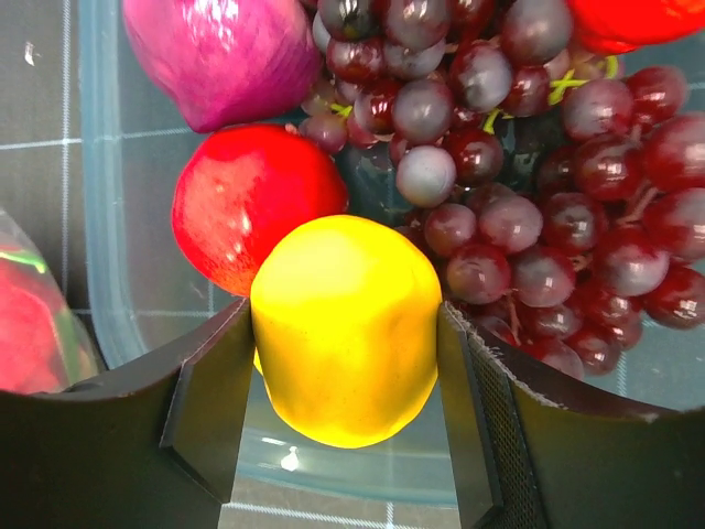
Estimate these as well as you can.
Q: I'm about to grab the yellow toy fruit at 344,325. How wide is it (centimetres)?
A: I'd put it at 6 centimetres.
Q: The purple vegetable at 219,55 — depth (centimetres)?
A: 15 centimetres, roughly.
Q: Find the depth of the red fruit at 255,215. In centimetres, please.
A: That's 16 centimetres.
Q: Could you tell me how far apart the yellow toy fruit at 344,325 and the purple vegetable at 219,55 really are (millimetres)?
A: approx 104 millimetres
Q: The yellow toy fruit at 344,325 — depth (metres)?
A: 0.12 metres or so.
